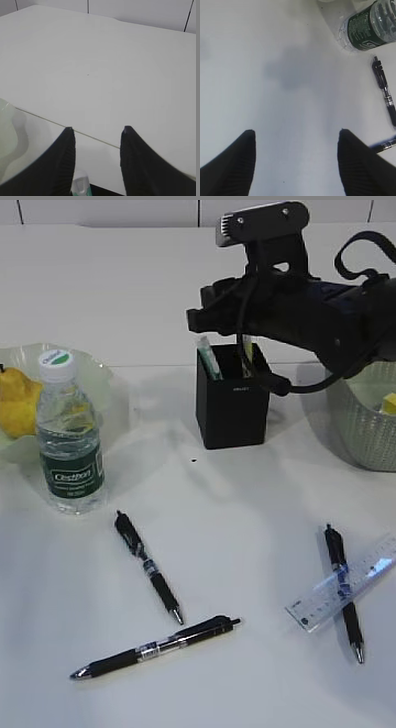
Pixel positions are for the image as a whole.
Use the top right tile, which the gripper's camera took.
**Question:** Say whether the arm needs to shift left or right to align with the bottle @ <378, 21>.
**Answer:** For the bottle @ <378, 21>, it's right.

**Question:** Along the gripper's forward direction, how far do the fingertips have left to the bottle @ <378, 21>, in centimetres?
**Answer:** Still 16.7 centimetres.

